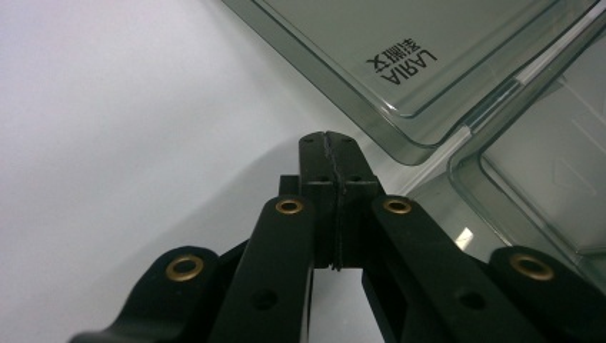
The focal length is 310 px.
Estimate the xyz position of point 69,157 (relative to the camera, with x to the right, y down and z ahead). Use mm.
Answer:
(-73, -4, 97)

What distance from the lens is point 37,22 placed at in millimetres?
111

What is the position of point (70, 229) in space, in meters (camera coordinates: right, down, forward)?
(-0.068, 0.017, 0.090)

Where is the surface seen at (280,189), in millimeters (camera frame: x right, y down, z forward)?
(-7, 6, 99)

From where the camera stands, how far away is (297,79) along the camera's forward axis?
12.7 centimetres

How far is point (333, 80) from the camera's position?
0.117 metres

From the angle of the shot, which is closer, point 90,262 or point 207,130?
point 90,262

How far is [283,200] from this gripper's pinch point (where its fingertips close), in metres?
0.035

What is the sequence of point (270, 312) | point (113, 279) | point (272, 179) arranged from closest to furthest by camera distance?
point (270, 312) < point (113, 279) < point (272, 179)

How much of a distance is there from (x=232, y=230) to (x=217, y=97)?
0.050 metres

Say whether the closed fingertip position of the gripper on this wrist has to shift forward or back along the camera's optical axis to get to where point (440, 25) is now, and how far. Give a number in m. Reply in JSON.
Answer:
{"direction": "forward", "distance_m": 0.031}

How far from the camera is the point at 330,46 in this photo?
12.3cm

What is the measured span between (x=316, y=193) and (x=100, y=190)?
0.067 meters

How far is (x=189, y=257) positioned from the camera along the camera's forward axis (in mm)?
63

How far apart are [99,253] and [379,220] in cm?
8.0

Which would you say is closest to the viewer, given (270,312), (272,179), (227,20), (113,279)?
(270,312)

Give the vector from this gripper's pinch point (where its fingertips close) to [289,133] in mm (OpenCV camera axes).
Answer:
(-15, -16, 5)

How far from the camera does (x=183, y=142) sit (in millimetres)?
107

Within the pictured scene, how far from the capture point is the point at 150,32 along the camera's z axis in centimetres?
11.9

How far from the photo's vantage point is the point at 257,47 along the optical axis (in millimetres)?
128

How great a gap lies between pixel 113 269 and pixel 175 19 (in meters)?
0.096

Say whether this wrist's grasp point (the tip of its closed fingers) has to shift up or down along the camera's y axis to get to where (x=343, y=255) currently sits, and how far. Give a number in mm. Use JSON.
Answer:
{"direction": "down", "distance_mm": 21}

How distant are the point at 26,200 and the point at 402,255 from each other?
0.105 metres

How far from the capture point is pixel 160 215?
97 millimetres

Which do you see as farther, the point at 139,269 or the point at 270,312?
the point at 139,269

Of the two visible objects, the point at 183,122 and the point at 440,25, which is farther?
the point at 440,25
